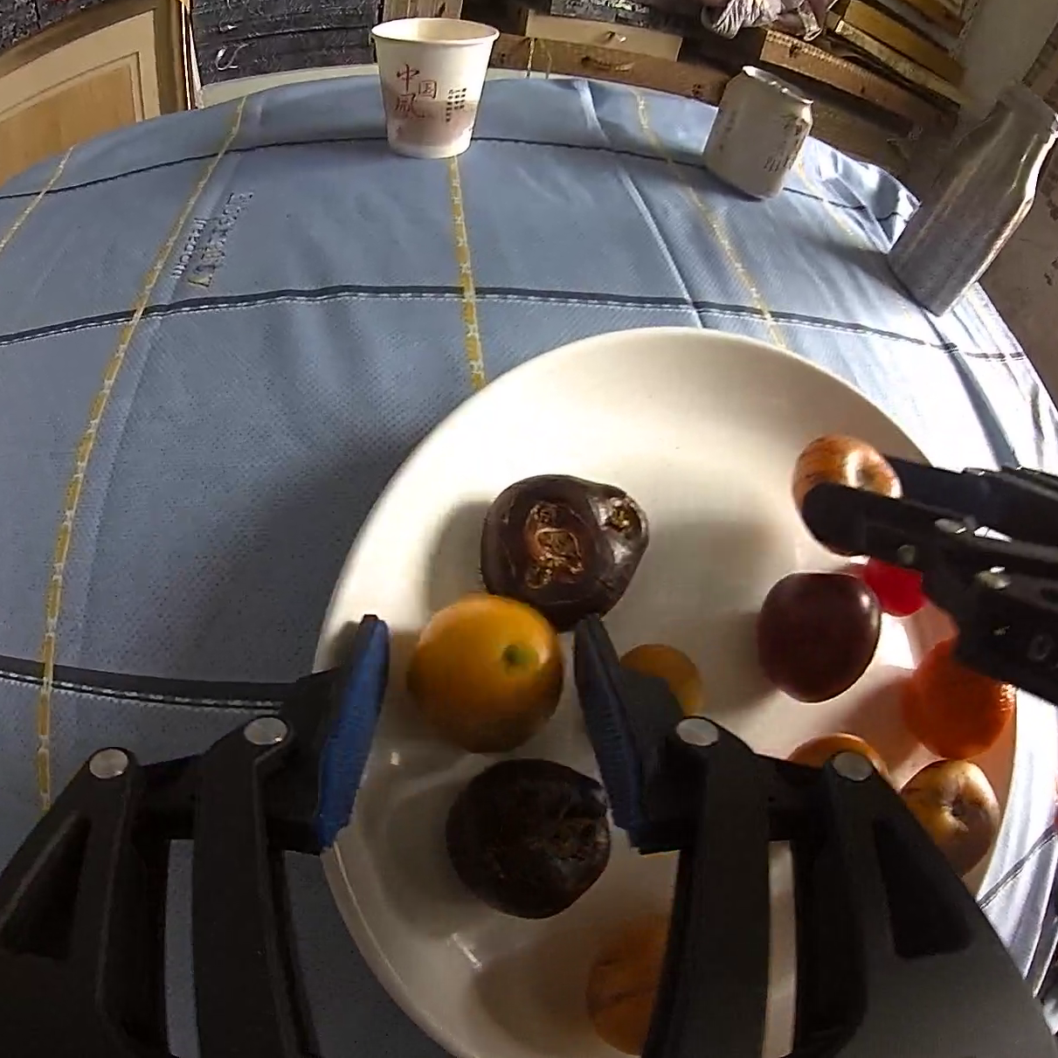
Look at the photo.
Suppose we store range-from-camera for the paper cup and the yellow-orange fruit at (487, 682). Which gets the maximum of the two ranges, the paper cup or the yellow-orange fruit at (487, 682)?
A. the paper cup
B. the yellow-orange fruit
A
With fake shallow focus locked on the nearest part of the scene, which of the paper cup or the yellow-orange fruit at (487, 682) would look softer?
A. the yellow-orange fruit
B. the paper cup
B
